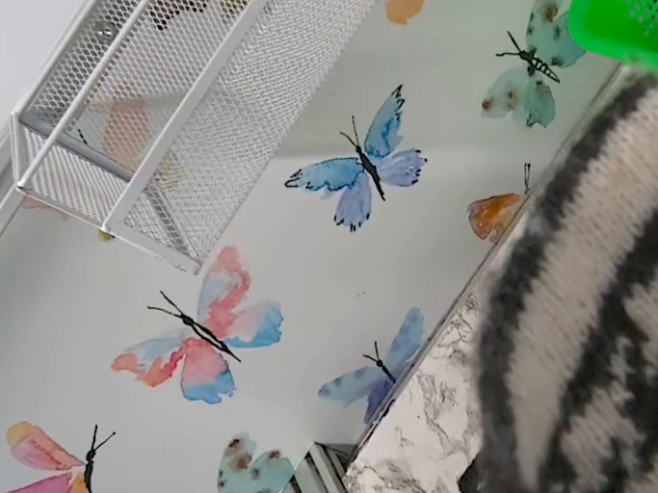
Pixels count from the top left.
At what distance from the camera does pixel column 367, row 183 appear?
[a] 137.9 cm [b] 45.5 cm [c] 95.3 cm [d] 65.8 cm

d

Say how much deeper pixel column 537, row 143 sits than pixel column 37, row 290.
[a] 5.3 cm [b] 10.3 cm

b

From where this photo was taken, how far away is pixel column 418, row 148?
[a] 32.8 cm [b] 132.9 cm [c] 16.3 cm [d] 66.0 cm

d

In this photo, does pixel column 389, row 462 lie less than 120 cm from the point the shot was taken from?
[a] No [b] Yes

b

For this photo, is pixel column 29, row 42 or pixel column 190, row 312 closer to the camera?
[a] pixel column 29, row 42 [b] pixel column 190, row 312

a

